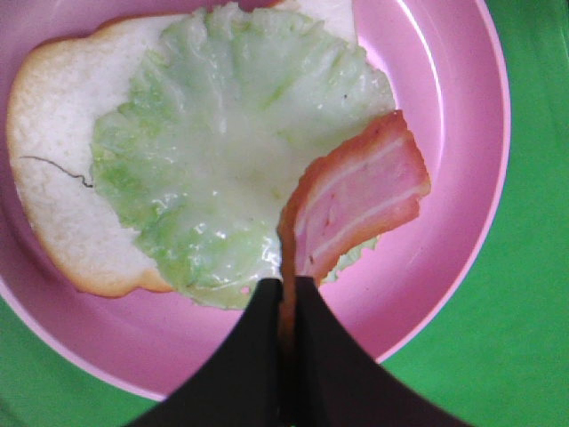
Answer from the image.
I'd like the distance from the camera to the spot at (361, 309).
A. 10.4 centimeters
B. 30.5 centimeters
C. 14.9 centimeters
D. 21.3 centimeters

D

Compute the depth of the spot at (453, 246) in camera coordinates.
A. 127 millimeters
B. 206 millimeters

B

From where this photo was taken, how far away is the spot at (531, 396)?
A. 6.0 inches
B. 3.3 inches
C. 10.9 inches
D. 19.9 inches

C

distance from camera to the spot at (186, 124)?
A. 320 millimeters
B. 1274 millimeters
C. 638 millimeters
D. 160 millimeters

D

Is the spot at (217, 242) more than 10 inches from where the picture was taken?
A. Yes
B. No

B

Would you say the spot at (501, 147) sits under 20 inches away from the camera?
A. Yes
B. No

A

